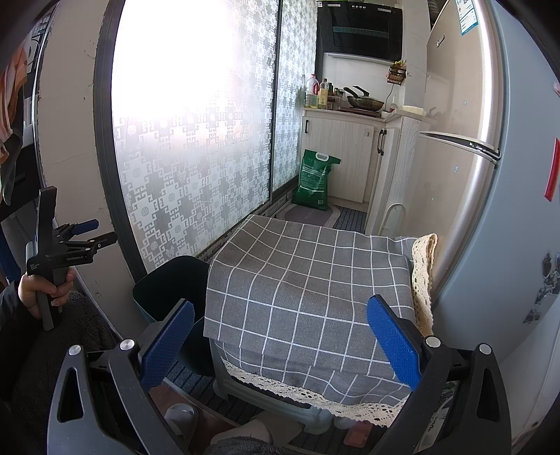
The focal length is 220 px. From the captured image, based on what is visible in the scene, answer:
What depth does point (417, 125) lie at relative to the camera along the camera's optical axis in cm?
48.3

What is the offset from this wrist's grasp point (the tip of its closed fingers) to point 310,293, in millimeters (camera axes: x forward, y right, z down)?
(128, 38, 34)

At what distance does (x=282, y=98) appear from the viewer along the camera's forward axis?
1149 millimetres

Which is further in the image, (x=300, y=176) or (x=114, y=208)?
(x=300, y=176)

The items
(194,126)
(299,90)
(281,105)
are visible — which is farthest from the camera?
(299,90)

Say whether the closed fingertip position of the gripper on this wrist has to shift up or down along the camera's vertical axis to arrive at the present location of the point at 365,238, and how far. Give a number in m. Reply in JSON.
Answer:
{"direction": "up", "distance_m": 0.032}

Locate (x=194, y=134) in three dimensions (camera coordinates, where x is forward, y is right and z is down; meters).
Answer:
(0.611, -0.282, -0.336)

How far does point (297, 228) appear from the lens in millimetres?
392

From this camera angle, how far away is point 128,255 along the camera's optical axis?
48.1 centimetres

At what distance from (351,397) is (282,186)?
4.678 ft

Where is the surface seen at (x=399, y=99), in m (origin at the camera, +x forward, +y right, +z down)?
(1.287, 0.979, -1.116)

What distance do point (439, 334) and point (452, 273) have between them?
13.8 cm

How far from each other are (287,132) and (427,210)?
4.157 feet

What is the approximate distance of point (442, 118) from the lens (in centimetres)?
26.3

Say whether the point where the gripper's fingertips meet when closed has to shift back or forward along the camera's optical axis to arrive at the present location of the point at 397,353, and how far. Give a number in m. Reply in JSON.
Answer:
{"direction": "back", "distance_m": 0.058}

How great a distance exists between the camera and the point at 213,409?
0.433 m

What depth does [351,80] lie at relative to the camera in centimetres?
145.8

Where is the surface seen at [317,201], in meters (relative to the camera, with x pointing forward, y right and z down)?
(1.530, 0.273, -0.250)

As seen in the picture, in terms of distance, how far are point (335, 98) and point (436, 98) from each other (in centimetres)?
134.6

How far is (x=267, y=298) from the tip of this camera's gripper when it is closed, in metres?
0.130

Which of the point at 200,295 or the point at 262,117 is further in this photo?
the point at 262,117

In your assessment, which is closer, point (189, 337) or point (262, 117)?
point (189, 337)

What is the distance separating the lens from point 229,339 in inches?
9.90

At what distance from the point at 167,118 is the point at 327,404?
0.743m

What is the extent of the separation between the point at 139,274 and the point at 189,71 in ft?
2.109

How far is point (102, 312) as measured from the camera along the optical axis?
1.280 feet

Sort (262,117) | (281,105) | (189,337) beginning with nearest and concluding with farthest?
(189,337) → (262,117) → (281,105)
